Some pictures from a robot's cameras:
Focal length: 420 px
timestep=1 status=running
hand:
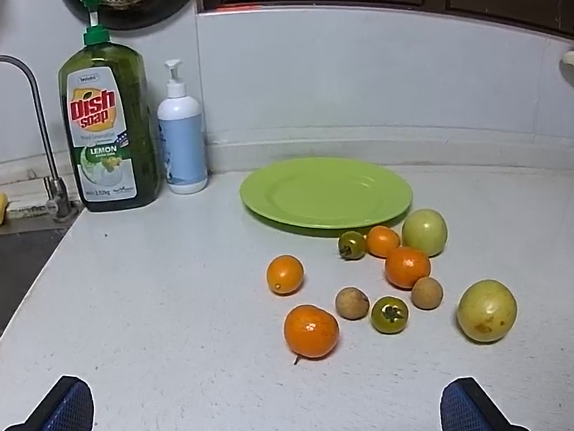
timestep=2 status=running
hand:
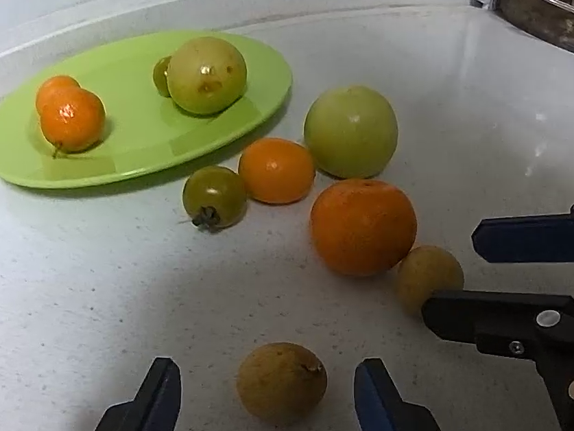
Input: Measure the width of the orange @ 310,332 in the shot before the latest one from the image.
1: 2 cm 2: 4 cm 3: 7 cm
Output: 2
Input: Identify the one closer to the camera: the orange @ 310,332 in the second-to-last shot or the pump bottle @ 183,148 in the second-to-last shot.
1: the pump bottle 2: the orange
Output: 2
